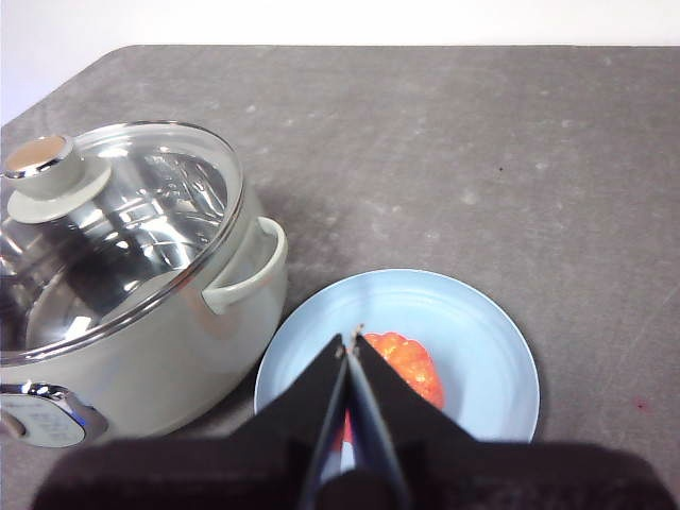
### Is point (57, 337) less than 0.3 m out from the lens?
Nope

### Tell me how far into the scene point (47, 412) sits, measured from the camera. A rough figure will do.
0.29 m

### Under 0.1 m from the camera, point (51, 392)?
Nope

